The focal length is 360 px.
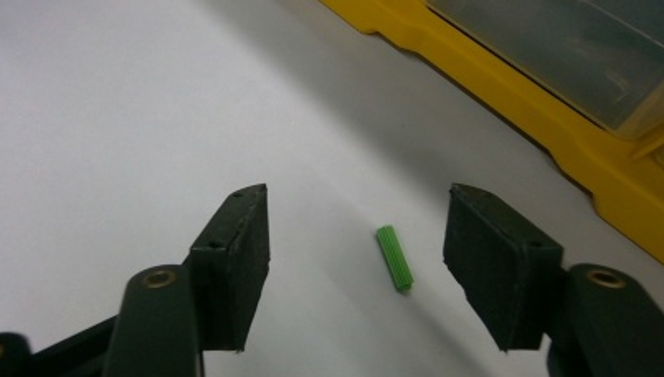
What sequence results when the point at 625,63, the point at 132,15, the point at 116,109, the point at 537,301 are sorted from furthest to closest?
the point at 132,15 → the point at 116,109 → the point at 625,63 → the point at 537,301

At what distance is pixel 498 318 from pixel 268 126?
0.120m

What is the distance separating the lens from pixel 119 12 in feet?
0.617

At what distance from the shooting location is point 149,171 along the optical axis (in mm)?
149

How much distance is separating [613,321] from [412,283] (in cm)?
8.1

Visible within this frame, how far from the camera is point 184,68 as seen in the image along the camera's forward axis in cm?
17.4

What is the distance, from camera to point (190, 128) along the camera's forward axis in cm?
16.0

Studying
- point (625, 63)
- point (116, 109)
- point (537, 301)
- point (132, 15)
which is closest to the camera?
point (537, 301)

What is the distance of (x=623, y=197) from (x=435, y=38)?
101mm

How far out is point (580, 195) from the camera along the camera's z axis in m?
0.157

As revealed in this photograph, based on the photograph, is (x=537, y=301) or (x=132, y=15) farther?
(x=132, y=15)

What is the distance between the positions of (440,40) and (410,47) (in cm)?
1.7

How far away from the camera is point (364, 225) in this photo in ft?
0.475

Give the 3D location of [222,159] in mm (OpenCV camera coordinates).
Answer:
(-47, -12, 154)

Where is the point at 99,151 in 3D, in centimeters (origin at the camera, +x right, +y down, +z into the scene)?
(-9.9, -1.6, 15.2)

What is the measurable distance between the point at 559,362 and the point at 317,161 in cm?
11.2

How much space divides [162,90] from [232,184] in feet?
0.203

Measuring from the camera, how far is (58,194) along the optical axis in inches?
5.58

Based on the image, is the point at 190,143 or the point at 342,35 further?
the point at 342,35

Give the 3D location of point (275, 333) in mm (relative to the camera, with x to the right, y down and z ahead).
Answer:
(-20, 51, 126)

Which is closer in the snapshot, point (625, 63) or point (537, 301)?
point (537, 301)

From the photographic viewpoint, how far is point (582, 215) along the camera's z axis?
0.501 feet

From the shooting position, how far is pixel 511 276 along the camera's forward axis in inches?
2.85
